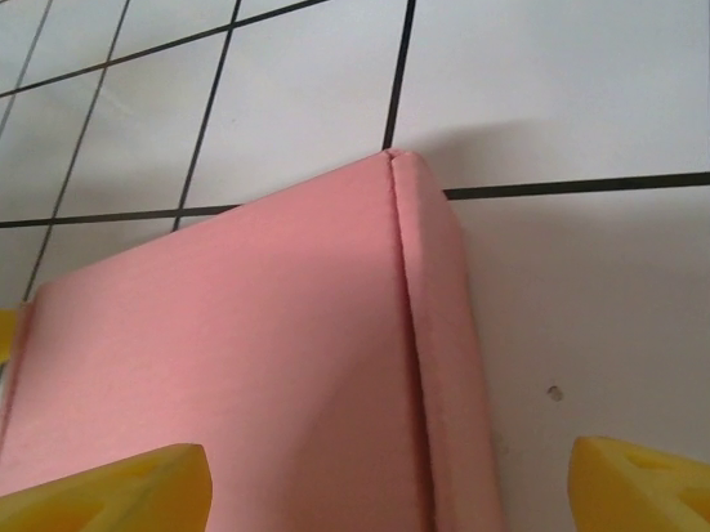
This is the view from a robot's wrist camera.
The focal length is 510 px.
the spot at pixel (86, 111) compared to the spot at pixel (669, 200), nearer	the spot at pixel (669, 200)
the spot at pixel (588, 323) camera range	13.0 centimetres
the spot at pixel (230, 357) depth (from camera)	13.0 centimetres
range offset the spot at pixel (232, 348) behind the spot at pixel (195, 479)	4.2 centimetres
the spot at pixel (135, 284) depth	15.9 centimetres
